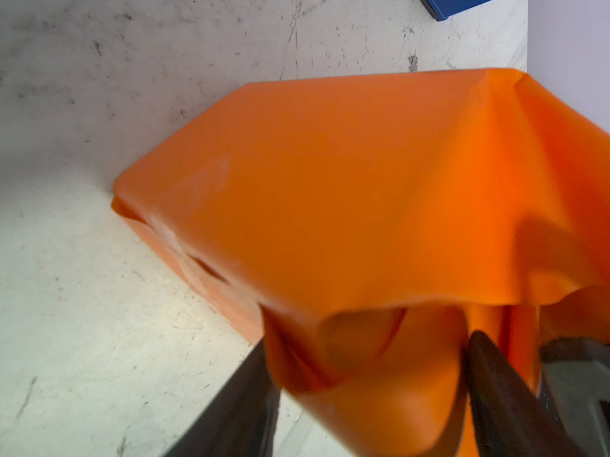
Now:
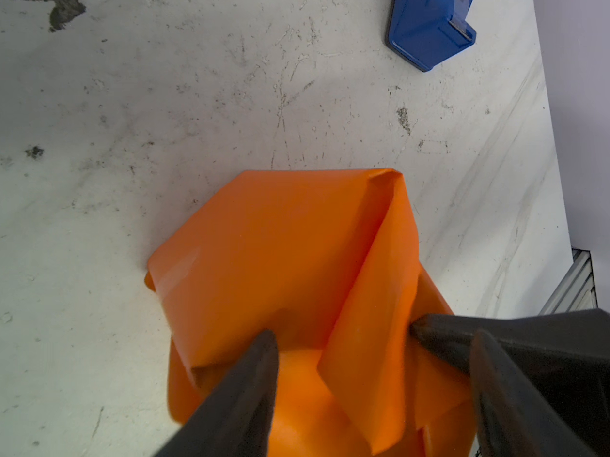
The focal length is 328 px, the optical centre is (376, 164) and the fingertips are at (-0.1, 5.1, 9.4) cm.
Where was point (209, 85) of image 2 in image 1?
out of view
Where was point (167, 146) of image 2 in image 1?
[151, 27]
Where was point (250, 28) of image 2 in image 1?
out of view
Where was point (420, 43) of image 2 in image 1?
out of view
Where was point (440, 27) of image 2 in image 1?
out of view
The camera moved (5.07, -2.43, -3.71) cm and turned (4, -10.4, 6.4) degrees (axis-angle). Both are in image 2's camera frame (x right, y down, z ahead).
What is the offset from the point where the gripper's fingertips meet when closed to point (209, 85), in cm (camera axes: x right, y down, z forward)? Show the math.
Same point in image 1: out of view, so can't triangulate
Depth by eye ~ 21.2 cm
Right of the camera ~ -10.8 cm
Down from the camera ~ -4.8 cm
Offset = (right, down, depth) - fingertips = (-10.8, -4.8, 21.2) - (-0.1, 5.1, 9.4) = (-10.7, -9.9, 11.8) cm
Between the fingers? no
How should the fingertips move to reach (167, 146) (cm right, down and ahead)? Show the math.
Same point in image 1: (151, 27)
Lens distortion: small, but non-square pixels can throw off triangulation
Depth by eye ~ 19.5 cm
Right of the camera = (x - centre x) * depth / focal length = (167 - 376) * 19.5 / 328 = -12.4 cm
Down from the camera = (y - centre y) * depth / focal length = (146 - 164) * 19.5 / 328 = -1.1 cm
Offset = (right, down, depth) - fingertips = (-12.4, -1.1, 19.5) - (-0.1, 5.1, 9.4) = (-12.3, -6.2, 10.1) cm
Between the fingers? no
